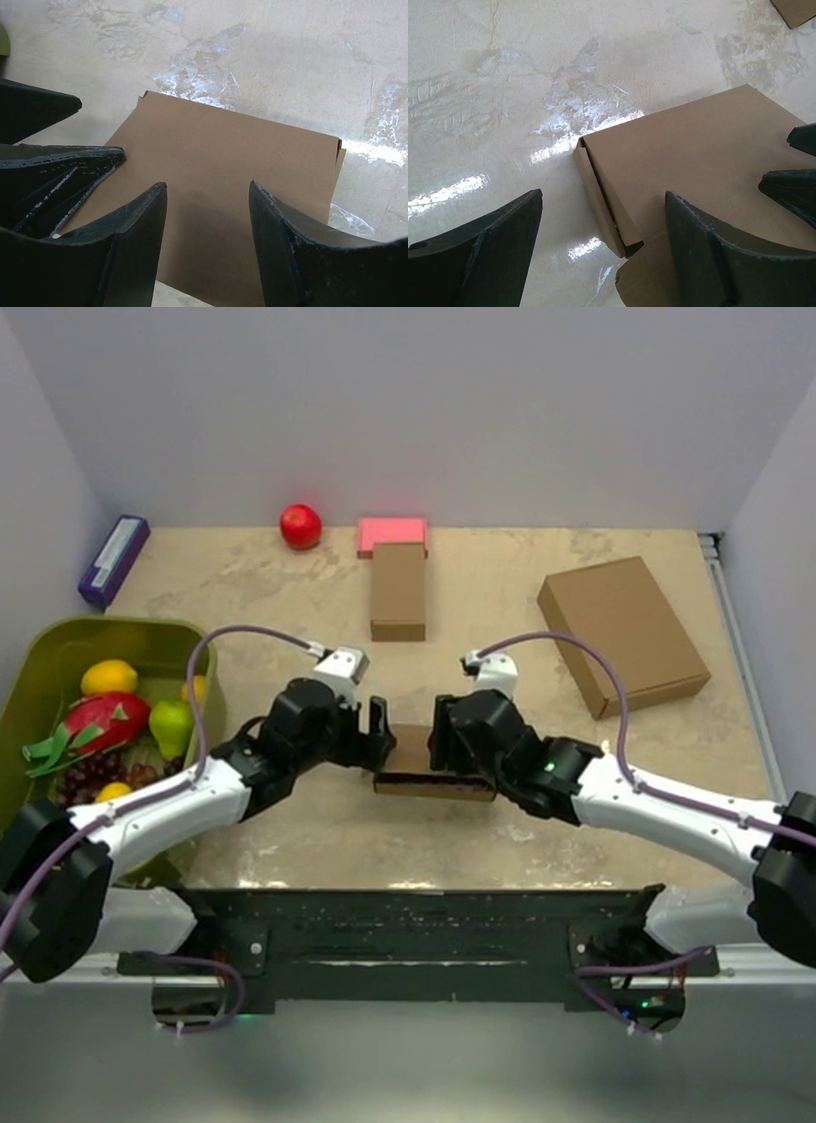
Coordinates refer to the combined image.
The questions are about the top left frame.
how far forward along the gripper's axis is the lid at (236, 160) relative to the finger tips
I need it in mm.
Approx. 34 mm

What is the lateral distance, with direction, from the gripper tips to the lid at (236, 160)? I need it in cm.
Right: 2.1 cm

